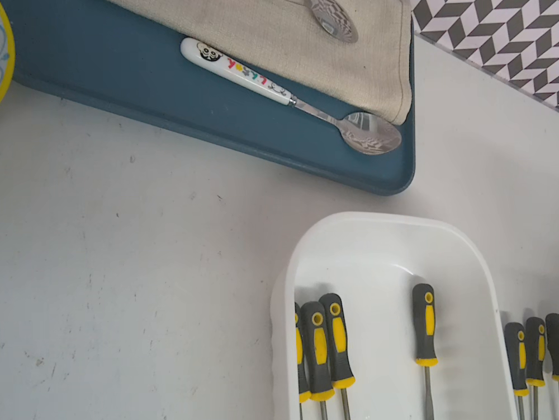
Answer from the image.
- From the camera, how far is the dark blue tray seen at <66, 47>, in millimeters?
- 279 millimeters
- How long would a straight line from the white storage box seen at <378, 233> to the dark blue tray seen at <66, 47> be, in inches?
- 9.9 inches
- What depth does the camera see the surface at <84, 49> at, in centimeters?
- 28.3 centimeters
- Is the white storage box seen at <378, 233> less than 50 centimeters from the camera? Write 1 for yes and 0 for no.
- 1
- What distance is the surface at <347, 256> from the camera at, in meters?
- 0.305 meters
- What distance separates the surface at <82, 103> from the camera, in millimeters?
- 268 millimeters
